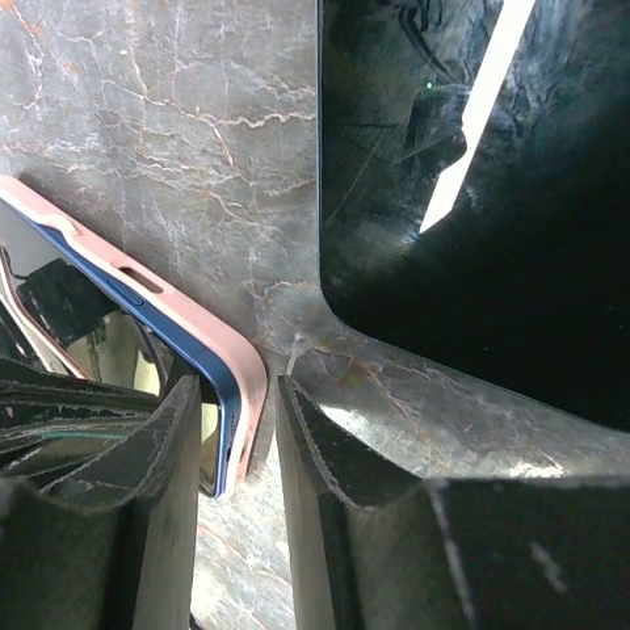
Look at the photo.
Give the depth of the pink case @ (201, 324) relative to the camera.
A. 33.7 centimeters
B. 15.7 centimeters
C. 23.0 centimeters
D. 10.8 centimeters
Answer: B
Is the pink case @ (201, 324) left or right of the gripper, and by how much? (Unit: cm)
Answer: left by 1.3 centimeters
